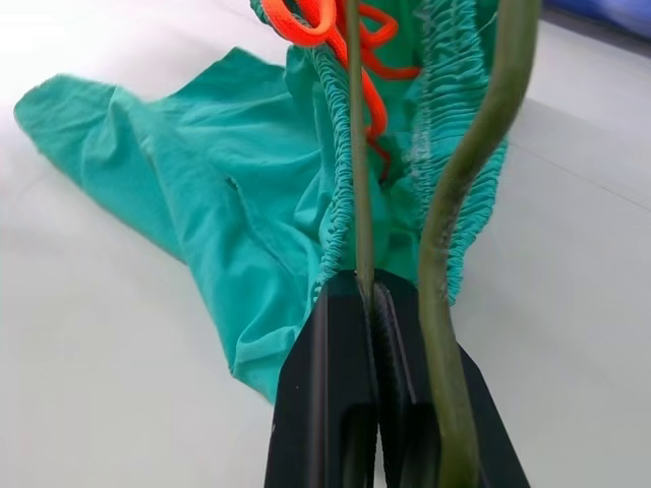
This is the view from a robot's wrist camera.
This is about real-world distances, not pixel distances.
The estimated distance from point (579,193) to point (554,165) is 2.8 cm.
Ranking point (238,276) and point (128,134) by depth, the farther comes out as point (128,134).
Between point (216,192) and point (448,63), the object deeper in the scene is point (216,192).
The scene depth at point (554,165) is 27.4 cm.
